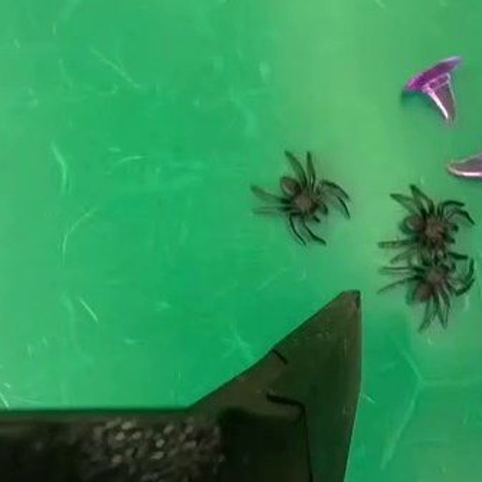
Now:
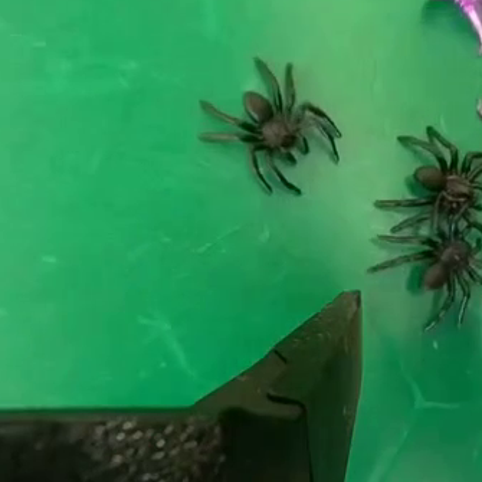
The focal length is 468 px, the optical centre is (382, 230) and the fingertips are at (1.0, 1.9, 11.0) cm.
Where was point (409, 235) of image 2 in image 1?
[403, 265]
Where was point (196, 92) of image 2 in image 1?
[247, 180]
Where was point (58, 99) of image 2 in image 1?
[154, 194]
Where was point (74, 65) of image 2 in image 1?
[162, 169]
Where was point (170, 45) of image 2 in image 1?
[226, 148]
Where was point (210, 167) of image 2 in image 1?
[261, 231]
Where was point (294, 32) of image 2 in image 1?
[310, 128]
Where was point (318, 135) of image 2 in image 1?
[334, 201]
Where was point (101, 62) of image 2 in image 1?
[180, 165]
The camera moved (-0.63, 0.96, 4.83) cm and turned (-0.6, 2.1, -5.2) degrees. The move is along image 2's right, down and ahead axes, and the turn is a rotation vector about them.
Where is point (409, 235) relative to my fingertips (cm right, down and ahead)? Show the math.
In image 1: (403, 265)
Lens distortion: small
Without the rotation = (403, 265) rotated by (0.6, -2.1, 5.2) degrees = (383, 261)
Disparity in x = 383 − 409 = -26 px
Pixels from centre = 383 − 382 = 1 px
Depth = (focal length × move right − pixels from centre × move ahead) ÷ disparity = (468 × (-0.63) − 1 × 4.83) ÷ (-26) = (-294.84 − 4.83) ÷ (-26) = -299.67 ÷ (-26) = 11.5 cm
Right of the camera = (x − centre x) × depth ÷ focal length = (409 − 382) × 11.5 ÷ 468 = 0.7 cm
Down from the camera = (y − centre y) × depth ÷ focal length = (235 − 230) × 11.5 ÷ 468 = 0.1 cm
Offset = (right, down, depth) − fingertips = (0.7, 0.1, 11.5) − (1.0, 1.9, 11.0) = (-0.3, -1.8, 0.5) cm
Between the fingers? maybe
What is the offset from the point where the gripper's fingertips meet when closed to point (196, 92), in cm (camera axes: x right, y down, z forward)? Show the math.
In image 1: (247, 180)
Lens distortion: small
Without the rotation = (247, 180) rotated by (0.6, -2.1, 5.2) degrees = (233, 161)
Disparity in y = 161 − 92 = 69 px
Pixels from centre = 161 − 230 = -69 px
Depth = (focal length × move down − pixels from centre × move ahead) ÷ disparity = (468 × 0.96 − (-69) × 4.83) ÷ 69 = (449.28 − (-333.27)) ÷ 69 = 782.55 ÷ 69 = 11.3 cm
Right of the camera = (x − centre x) × depth ÷ focal length = (196 − 382) × 11.3 ÷ 468 = -4.5 cm
Down from the camera = (y − centre y) × depth ÷ focal length = (92 − 230) × 11.3 ÷ 468 = -3.3 cm
Offset = (right, down, depth) − fingertips = (-4.5, -3.3, 11.3) − (1.0, 1.9, 11.0) = (-5.5, -5.2, 0.3) cm
Between the fingers? no
